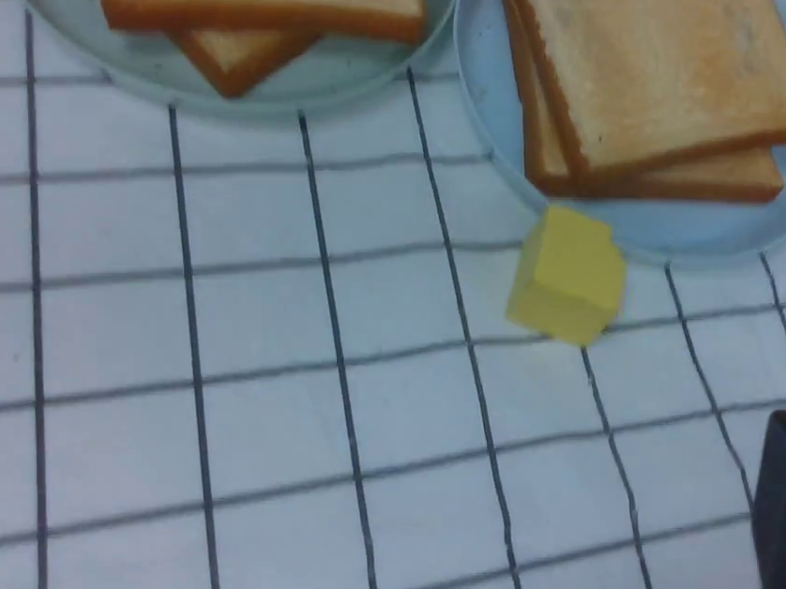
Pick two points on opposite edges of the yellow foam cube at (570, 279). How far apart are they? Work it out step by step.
Physical size ≈ 4.7 cm
Edge pixels: (551, 336), (591, 218)
Size in the image = √((591 − 551)² + (336 − 218)²) = 125 px
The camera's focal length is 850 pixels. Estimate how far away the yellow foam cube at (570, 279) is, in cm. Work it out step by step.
Distance from the camera = focal length × physical size / size in the image = 850 × 4.7 / 125 = 32.0 cm
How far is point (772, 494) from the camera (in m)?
0.109
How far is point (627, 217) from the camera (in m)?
0.363
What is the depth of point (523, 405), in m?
0.316
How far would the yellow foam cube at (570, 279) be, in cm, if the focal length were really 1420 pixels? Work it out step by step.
Distance from the camera = focal length × physical size / size in the image = 1420 × 4.7 / 125 = 53.4 cm
